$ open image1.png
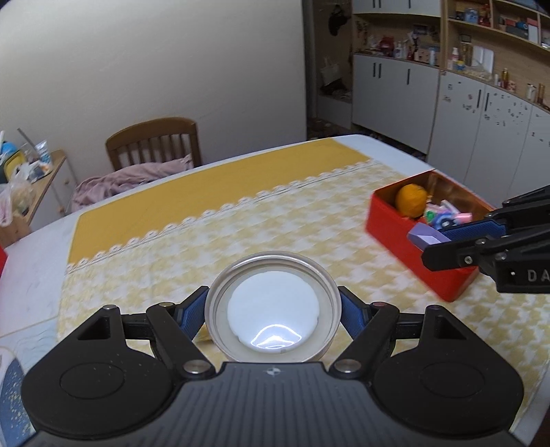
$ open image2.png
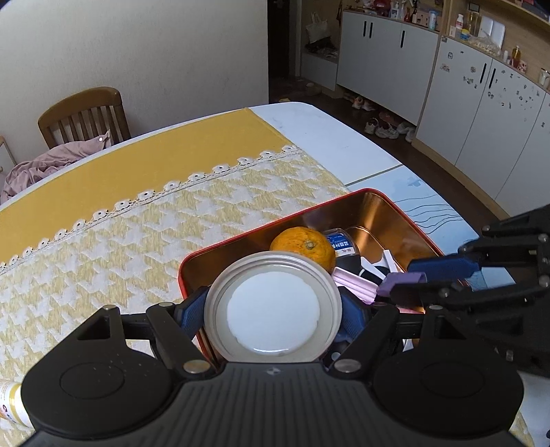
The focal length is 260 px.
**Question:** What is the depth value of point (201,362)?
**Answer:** roughly 0.060 metres

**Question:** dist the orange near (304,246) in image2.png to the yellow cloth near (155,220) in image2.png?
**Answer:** roughly 0.188 metres

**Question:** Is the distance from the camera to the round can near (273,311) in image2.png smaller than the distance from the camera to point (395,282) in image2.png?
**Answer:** yes

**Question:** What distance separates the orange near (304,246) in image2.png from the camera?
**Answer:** roughly 0.181 metres

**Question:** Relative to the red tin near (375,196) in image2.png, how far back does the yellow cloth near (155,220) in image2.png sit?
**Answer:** roughly 0.059 metres

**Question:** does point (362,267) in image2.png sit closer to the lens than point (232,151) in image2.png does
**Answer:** yes

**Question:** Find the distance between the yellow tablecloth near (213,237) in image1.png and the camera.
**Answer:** roughly 0.390 metres

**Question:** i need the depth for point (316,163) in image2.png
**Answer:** roughly 0.347 metres

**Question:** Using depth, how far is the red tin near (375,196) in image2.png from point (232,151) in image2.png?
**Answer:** roughly 0.227 metres

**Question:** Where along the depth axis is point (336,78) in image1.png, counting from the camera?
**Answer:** roughly 2.738 metres

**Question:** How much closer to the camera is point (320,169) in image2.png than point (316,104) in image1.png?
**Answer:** 2.659 metres

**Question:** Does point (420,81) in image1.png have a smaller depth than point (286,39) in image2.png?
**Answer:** yes

